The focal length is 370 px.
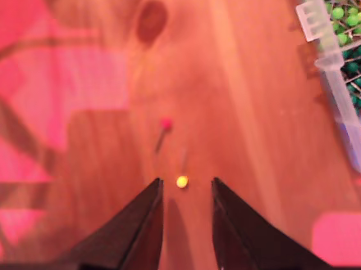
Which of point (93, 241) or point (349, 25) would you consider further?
point (349, 25)

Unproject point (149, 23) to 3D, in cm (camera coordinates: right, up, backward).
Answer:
(-1.2, 4.2, -13.7)

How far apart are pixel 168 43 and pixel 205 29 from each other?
1.5cm

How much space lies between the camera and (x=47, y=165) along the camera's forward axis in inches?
5.70

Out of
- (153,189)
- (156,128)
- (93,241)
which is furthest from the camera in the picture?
(156,128)

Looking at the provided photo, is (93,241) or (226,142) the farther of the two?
(226,142)

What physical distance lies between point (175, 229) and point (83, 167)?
43mm

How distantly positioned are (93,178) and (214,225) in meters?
0.051

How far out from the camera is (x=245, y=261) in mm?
89

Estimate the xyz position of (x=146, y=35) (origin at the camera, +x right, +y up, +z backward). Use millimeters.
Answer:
(-13, 37, -137)

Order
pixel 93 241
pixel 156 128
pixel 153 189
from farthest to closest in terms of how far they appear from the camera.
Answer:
1. pixel 156 128
2. pixel 153 189
3. pixel 93 241

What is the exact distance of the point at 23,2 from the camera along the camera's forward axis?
13.7 centimetres

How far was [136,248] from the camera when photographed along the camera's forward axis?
90 millimetres

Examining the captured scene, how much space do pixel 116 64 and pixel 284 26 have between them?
0.210 feet

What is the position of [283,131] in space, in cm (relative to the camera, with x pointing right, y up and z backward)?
(3.9, 0.1, -14.0)

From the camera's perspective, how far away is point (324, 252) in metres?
0.146

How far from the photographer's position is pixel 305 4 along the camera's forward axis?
0.119 meters

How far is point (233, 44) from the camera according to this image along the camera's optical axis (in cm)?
13.7

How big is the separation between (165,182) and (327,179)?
61mm

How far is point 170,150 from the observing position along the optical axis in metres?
0.142

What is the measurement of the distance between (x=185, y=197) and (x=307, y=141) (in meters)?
0.051

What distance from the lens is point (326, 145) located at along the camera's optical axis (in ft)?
0.460
